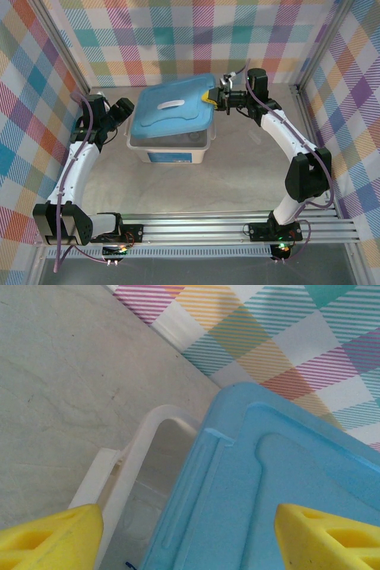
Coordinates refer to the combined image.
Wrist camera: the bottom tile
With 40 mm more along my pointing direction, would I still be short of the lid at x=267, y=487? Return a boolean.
true
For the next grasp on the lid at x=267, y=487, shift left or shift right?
right
